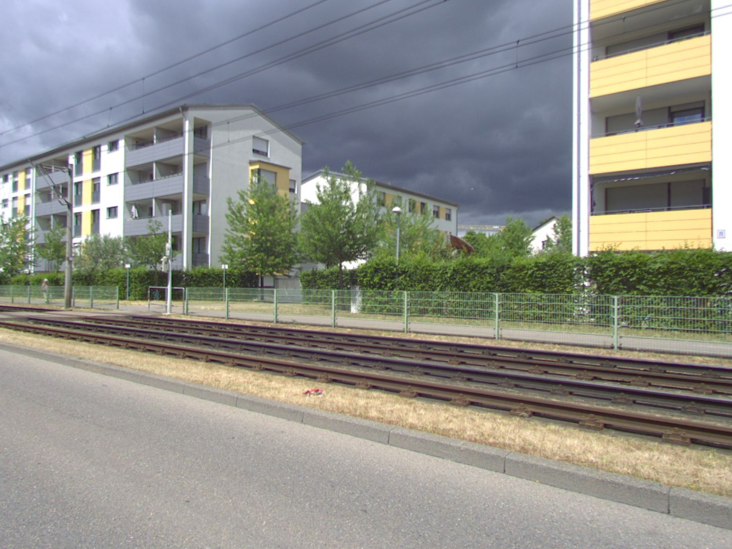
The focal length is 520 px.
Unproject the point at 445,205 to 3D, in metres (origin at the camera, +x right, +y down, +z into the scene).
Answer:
(9.25, -8.02, 62.69)

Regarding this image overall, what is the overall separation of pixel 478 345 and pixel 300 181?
119ft

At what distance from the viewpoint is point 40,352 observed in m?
8.64

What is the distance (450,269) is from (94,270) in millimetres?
27342

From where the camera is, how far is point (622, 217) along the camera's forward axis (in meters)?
18.9

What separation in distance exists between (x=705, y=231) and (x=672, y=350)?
8.75 m

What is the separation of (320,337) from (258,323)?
12.9 ft

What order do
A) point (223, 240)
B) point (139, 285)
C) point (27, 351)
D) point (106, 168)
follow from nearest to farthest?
point (27, 351)
point (139, 285)
point (223, 240)
point (106, 168)

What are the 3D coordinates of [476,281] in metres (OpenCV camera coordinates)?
(3.80, 0.22, 18.60)

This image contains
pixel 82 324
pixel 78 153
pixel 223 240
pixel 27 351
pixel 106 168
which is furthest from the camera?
pixel 78 153

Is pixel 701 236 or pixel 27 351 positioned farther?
pixel 701 236

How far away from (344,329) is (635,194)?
13.0m

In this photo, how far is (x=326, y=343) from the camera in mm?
11866

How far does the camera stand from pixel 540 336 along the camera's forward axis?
13.2 meters

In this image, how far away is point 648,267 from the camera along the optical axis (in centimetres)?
1548

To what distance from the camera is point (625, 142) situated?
18826 millimetres

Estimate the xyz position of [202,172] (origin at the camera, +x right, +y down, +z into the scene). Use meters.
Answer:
(-12.36, -7.48, 37.94)

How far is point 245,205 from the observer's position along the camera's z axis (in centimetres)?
3988

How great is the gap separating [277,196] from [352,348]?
31826mm

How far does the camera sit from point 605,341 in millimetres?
12098

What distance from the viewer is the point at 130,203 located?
40.0 meters

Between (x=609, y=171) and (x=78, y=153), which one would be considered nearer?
(x=609, y=171)
